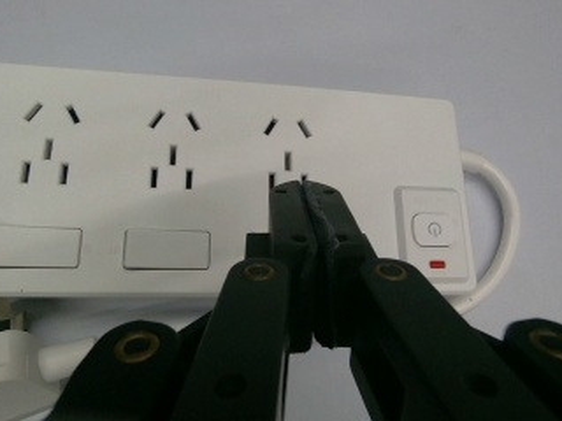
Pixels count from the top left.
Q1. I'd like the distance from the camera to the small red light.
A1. Around 5.8 inches.

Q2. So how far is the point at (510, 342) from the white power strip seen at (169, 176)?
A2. Around 4.6 inches.

